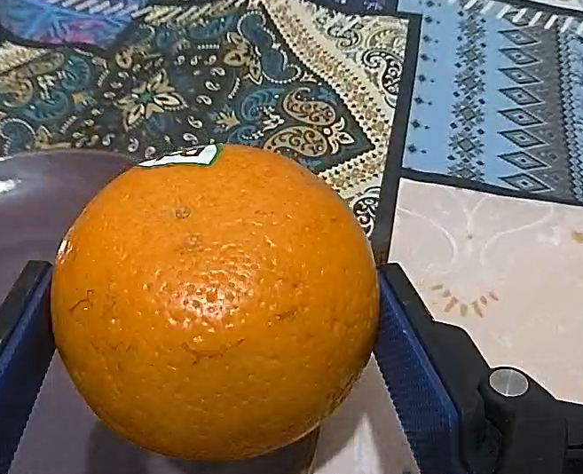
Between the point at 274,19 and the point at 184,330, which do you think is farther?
the point at 274,19

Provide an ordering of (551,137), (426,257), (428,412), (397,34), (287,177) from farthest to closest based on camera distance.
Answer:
(397,34)
(551,137)
(426,257)
(287,177)
(428,412)

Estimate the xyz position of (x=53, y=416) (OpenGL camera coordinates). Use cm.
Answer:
(-6.9, -5.8, -15.1)

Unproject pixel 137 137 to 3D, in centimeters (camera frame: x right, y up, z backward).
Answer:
(-6.8, 4.4, -23.3)

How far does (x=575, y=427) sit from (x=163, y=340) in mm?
68

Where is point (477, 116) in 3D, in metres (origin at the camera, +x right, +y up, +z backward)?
(0.090, 0.054, -0.248)

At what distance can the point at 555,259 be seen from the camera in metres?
0.190

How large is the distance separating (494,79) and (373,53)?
0.065m

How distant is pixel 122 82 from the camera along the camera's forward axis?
26.4 centimetres

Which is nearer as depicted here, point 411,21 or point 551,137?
point 551,137

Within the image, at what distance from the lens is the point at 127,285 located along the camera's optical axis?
8.9cm

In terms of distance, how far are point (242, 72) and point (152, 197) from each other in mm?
172

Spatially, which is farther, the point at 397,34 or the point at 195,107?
the point at 397,34

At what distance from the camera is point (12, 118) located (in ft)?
0.785

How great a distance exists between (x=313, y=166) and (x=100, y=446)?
13.7 cm

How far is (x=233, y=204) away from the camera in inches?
3.78

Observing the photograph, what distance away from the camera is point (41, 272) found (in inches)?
4.04

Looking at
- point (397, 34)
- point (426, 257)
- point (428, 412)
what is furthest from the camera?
point (397, 34)

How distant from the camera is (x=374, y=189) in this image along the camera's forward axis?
220 millimetres

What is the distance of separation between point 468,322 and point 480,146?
95 millimetres

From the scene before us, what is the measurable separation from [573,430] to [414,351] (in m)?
0.031

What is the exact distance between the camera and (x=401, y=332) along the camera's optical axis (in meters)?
0.096

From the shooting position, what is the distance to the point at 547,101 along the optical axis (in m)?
0.255
